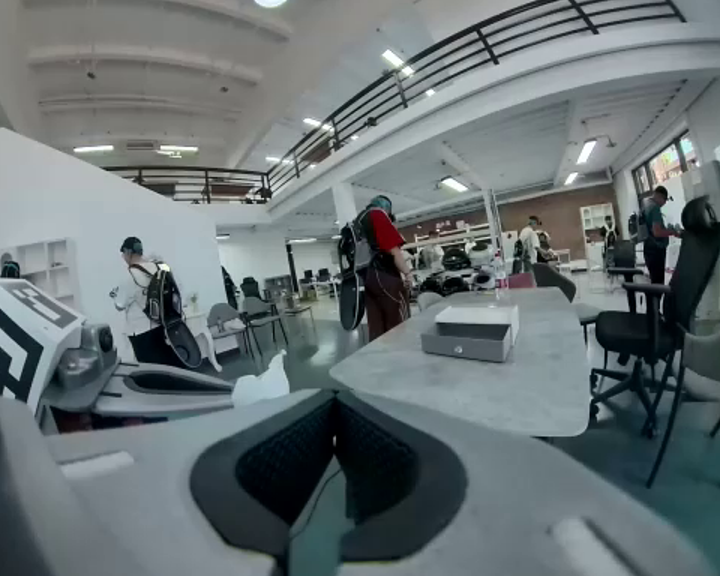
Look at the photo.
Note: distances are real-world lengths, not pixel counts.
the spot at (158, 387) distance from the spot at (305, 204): 4.69m
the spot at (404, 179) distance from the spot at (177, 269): 4.20m
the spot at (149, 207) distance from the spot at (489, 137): 4.78m
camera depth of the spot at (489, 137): 2.83m
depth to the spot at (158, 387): 0.13m
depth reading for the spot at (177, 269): 2.31m
